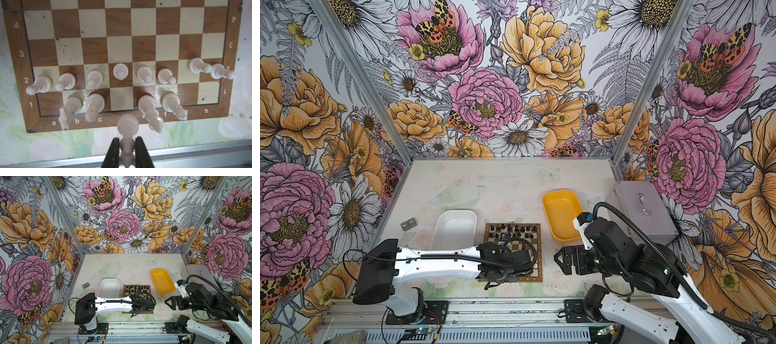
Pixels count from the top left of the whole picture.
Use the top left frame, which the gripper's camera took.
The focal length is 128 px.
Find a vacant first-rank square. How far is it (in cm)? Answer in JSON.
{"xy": [121, 98], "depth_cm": 14.2}
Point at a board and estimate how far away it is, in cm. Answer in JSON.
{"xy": [15, 42], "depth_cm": 12.5}
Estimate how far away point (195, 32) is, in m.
0.136
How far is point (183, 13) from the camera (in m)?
0.132
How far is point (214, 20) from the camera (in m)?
0.136
